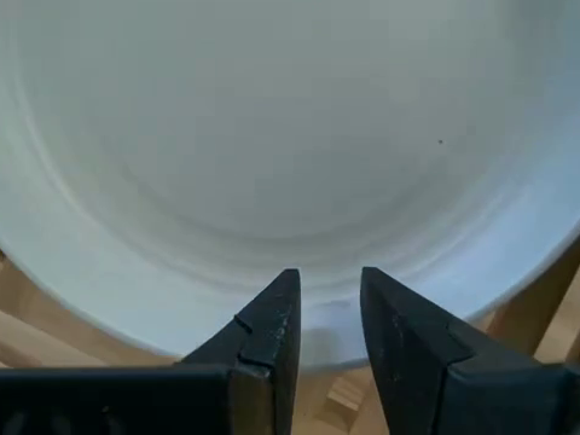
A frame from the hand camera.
Query: Could you estimate how far the point at (552, 139) is from the camera, in meters? Round it.
Result: Around 0.11m
Query: Need depth of the point at (207, 184) from the camera. Measure in meters. Round it.
Result: Around 0.13m
Query: Compare the point at (305, 266) with the point at (560, 392): which one is closer to the camera?
Result: The point at (560, 392)
Query: Distance from camera to the point at (79, 183): does it exceed 0.075m? (yes/no)
Result: Yes
Query: Is the point at (92, 144) at less than 0.068m from the camera? (yes/no)
Result: No
Query: What's the camera depth reading for the point at (343, 138), in meters? Round it.
Result: Around 0.12m
